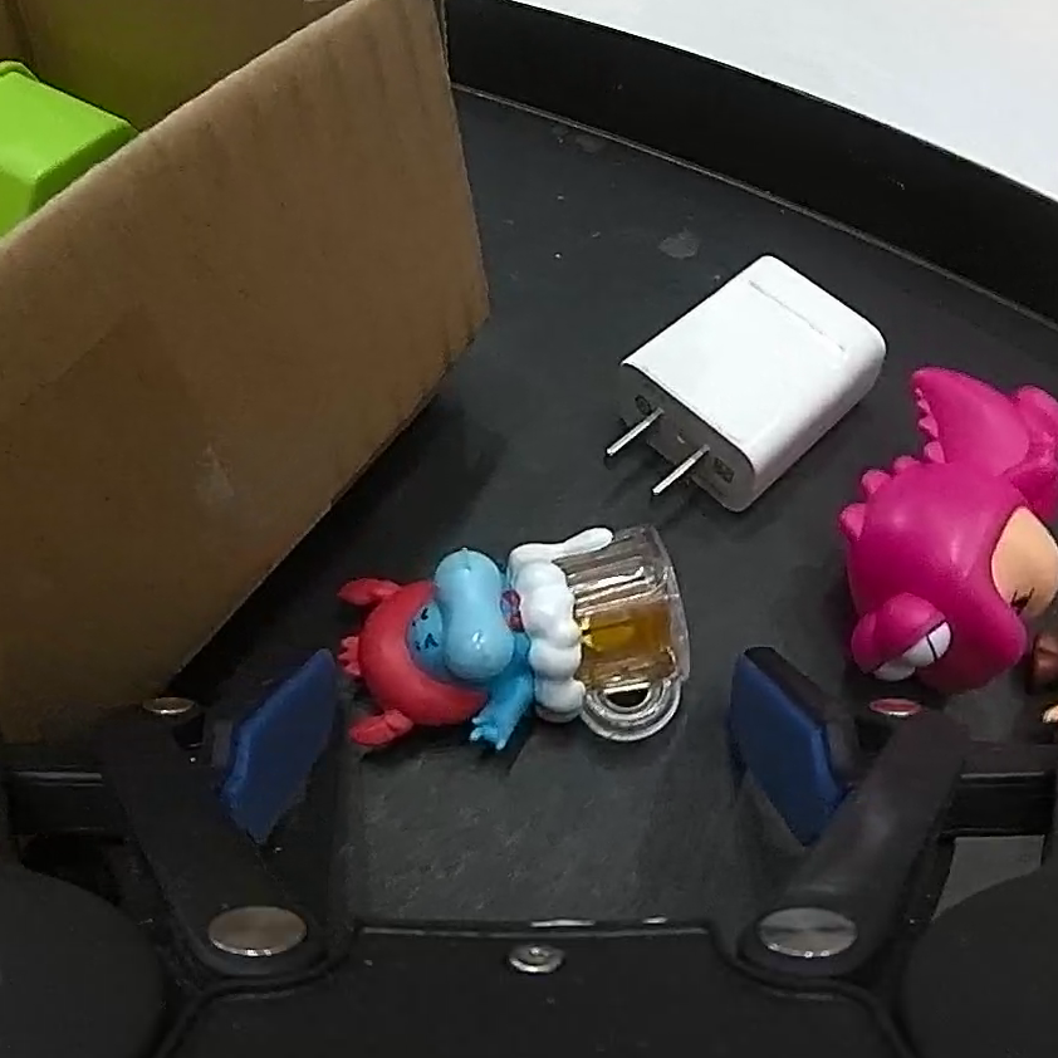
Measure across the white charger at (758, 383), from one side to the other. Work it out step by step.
Real size ~ 4.0 cm
Edge pixels: (688, 310), (814, 443)
Size in the image = sqrt((814 - 688)**2 + (443 - 310)**2) = 183 px
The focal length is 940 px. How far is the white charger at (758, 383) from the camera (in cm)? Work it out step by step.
Distance = focal length * real size / size in the image = 940 * 4.0 / 183 = 20.5 cm
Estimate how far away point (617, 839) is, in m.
0.154
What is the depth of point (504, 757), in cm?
16.4
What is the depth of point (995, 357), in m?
0.221
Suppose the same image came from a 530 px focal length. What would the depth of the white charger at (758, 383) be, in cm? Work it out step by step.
Distance = focal length * real size / size in the image = 530 * 4.0 / 183 = 11.6 cm
